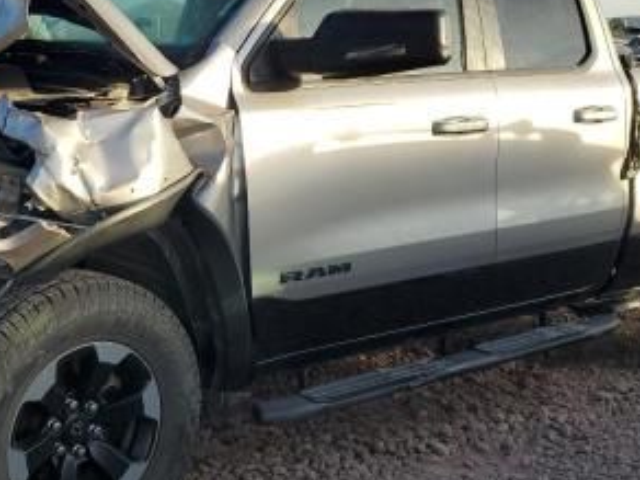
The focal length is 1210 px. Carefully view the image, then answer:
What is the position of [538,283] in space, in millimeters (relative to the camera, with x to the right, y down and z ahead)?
(898, 181, 5039)

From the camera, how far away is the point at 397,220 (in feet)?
14.3

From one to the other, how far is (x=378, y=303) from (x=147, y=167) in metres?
1.23

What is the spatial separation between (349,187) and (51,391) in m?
1.29

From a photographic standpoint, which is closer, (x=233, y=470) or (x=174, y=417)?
(x=174, y=417)

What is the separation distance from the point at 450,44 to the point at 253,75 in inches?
38.3

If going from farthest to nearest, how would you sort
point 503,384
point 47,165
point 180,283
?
1. point 503,384
2. point 180,283
3. point 47,165

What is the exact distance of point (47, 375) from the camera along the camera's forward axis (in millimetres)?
3440

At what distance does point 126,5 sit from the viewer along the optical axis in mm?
4451

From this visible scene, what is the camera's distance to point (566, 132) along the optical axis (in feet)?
16.3

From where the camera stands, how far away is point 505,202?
4760 mm

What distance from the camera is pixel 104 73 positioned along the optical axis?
4.05m

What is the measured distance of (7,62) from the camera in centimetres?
409

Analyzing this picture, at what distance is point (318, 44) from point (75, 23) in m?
0.84

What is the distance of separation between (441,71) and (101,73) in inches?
51.6

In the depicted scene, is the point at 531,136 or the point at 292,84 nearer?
the point at 292,84

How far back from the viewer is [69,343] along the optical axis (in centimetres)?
346

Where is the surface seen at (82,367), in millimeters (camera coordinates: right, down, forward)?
(-714, 382, 3587)

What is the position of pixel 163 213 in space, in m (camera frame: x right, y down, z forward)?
(-0.47, -0.08, 3.62)

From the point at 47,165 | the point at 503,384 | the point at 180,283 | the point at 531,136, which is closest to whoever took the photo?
the point at 47,165

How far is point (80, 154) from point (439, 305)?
176 centimetres

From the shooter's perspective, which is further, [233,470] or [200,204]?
[233,470]

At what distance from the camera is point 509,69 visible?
4866mm
